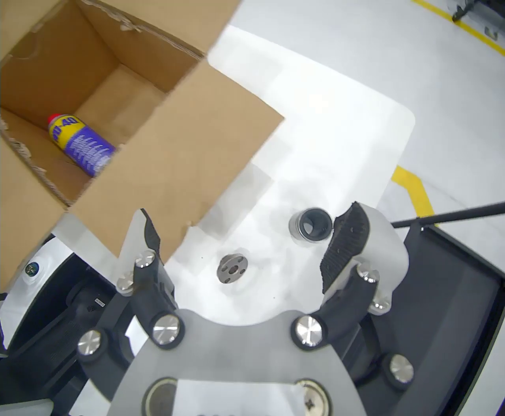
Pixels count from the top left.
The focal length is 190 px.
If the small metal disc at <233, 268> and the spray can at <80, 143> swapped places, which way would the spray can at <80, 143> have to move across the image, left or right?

Right.

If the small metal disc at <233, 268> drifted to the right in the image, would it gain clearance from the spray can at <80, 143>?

Yes.

